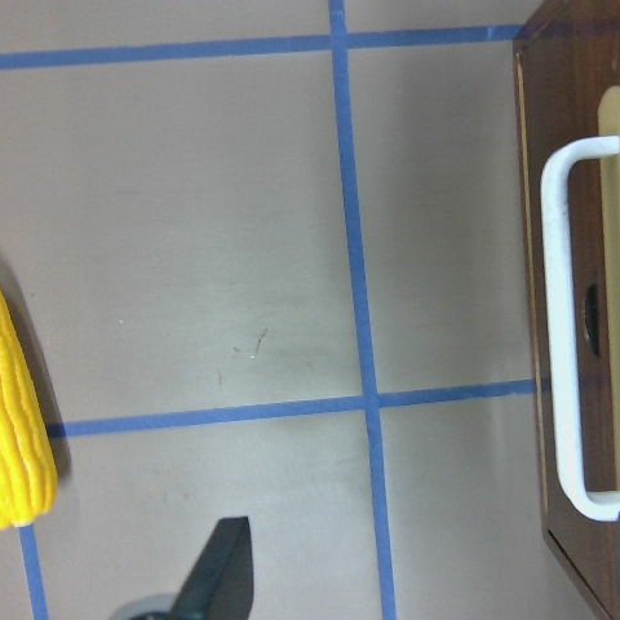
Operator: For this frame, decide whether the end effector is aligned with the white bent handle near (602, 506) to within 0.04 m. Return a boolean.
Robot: false
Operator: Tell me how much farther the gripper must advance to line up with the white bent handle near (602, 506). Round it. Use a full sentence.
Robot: To be level with the white bent handle near (602, 506), the gripper must still advance 0.10 m.
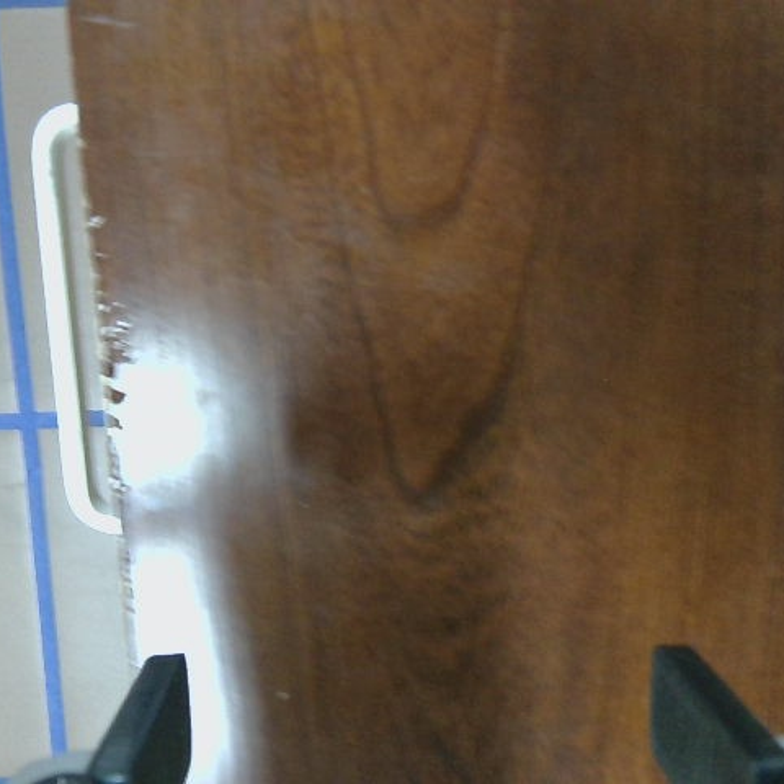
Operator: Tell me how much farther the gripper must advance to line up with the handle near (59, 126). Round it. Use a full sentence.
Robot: To be level with the handle near (59, 126), the gripper must still advance 0.15 m.
